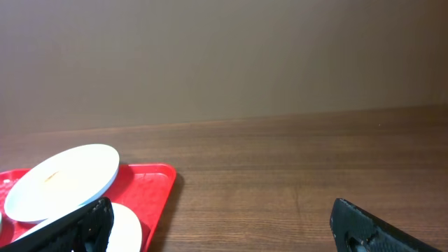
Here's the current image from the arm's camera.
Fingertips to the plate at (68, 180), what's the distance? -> 44.6 centimeters.
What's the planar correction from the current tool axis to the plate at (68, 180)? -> Left by 29.2 centimeters, then down by 20.2 centimeters.
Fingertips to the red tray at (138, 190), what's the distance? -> 33.7 centimeters.
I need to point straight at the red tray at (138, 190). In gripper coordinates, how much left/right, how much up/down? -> Left by 14.5 centimeters, then down by 19.3 centimeters.
